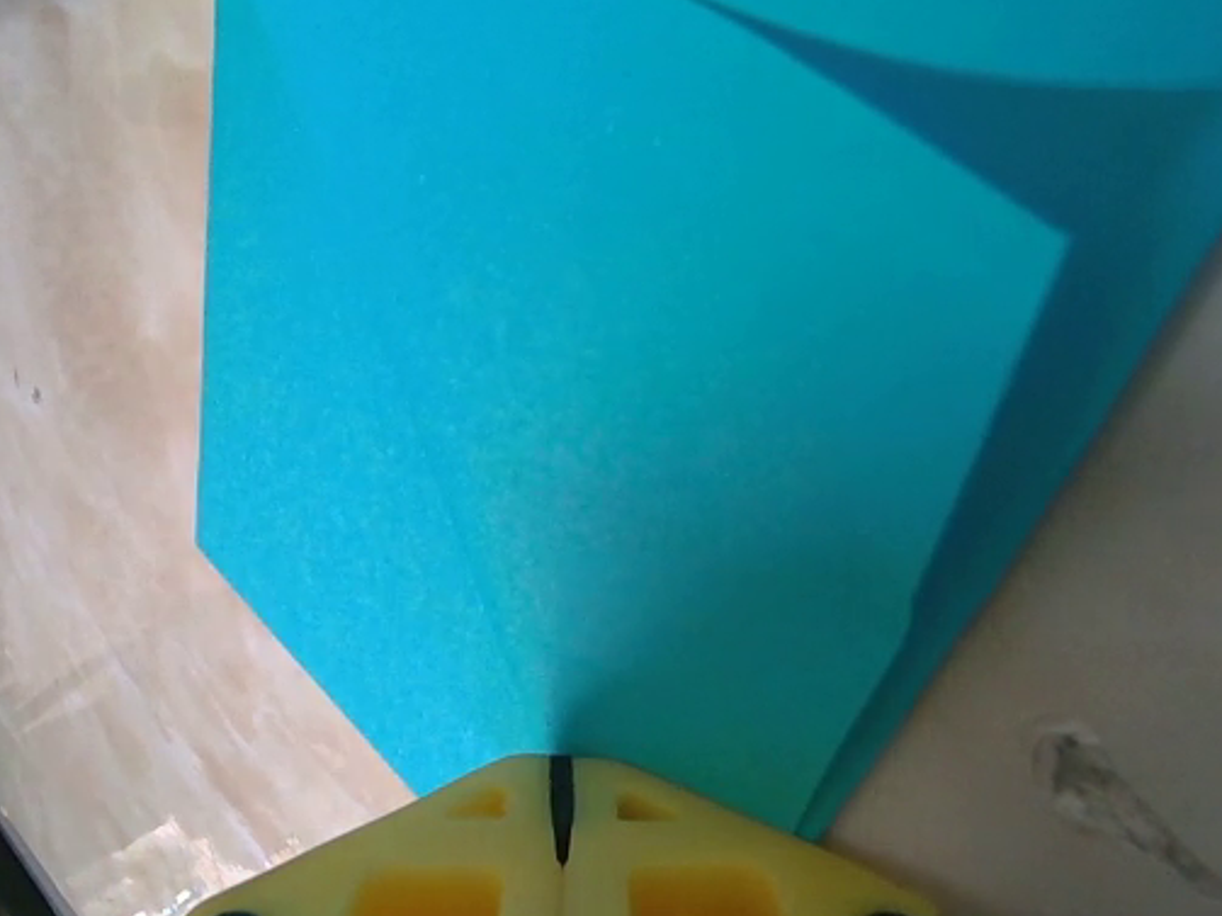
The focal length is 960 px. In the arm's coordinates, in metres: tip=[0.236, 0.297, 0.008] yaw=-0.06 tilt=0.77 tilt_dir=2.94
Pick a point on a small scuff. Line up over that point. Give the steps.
Small scuff: at (1089, 795)
Spot straight below the gripper: (583, 799)
Offset right in the image ≈ 0.043 m
Offset up in the image ≈ 0.025 m
Image right, in the arm's axes = (cos(yaw), sin(yaw)) = (cos(-0.06), sin(-0.06)) = (0.998, -0.060)
Image up, in the arm's axes = (-sin(yaw), cos(yaw)) = (0.060, 0.998)
Move = offset right × image right + offset up × image up = 0.043 × (0.998, -0.060) + 0.025 × (0.060, 0.998) = (0.044, 0.022) m
New position = tip + move = (0.236, 0.297) + (0.044, 0.022) = (0.280, 0.319) m
Distance to move = √(0.044² + 0.022²) = 0.049 m
Lined up already (within 0.02 m)? 0.049 ≥ 0.02, so no
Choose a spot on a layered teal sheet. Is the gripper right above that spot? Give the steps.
Layered teal sheet: at (705, 232)
Spot straight below the gripper: (583, 799)
Offset right in the image ≈ 0.012 m
Offset up in the image ≈ 0.056 m
Image right, in the arm's axes = (cos(yaw), sin(yaw)) = (cos(-0.06), sin(-0.06)) = (0.998, -0.060)
Image up, in the arm's axes = (-sin(yaw), cos(yaw)) = (0.060, 0.998)
Move = offset right × image right + offset up × image up = 0.012 × (0.998, -0.060) + 0.056 × (0.060, 0.998) = (0.015, 0.055) m
New position = tip + move = (0.236, 0.297) + (0.015, 0.055) = (0.251, 0.352) m
Distance to move = √(0.015² + 0.055²) = 0.057 m
Lined up (within 0.02 m)? 0.057 ≥ 0.02, so no
